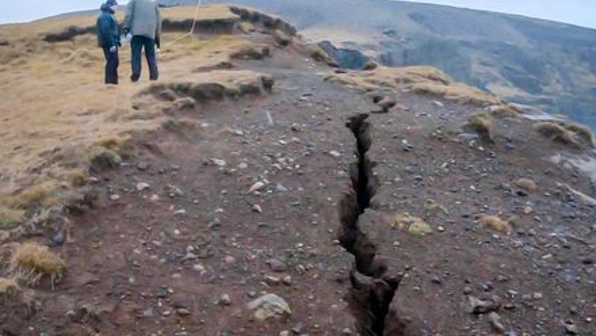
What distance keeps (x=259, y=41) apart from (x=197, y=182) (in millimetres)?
16613

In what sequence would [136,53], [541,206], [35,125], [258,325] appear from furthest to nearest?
[136,53] > [35,125] > [541,206] > [258,325]

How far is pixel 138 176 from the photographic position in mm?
10619

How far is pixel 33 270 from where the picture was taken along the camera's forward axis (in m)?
7.64

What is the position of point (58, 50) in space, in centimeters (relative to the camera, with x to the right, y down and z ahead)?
(-1090, -534, 2903)

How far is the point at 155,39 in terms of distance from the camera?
17716 mm

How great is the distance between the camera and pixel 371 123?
14507mm

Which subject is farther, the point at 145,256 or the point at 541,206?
the point at 541,206

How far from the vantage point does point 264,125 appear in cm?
1381

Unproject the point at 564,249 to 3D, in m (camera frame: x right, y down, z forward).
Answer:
(4.12, 1.27, 9.63)

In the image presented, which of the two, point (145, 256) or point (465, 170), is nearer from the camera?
point (145, 256)

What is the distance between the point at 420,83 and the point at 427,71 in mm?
2622

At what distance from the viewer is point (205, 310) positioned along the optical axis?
733cm

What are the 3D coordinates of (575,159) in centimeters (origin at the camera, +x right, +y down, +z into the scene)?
(606, -19, 1365)

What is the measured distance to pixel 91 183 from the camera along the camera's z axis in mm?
10036

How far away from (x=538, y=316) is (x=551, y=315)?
21 cm

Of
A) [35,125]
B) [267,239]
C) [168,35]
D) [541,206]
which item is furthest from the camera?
[168,35]

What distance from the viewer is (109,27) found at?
17.9m

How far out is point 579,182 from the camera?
41.6 feet

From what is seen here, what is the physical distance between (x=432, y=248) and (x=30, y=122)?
994 centimetres

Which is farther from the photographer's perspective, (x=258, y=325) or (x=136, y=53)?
(x=136, y=53)

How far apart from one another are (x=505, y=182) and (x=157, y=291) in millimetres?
7408

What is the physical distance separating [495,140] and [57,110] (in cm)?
1034
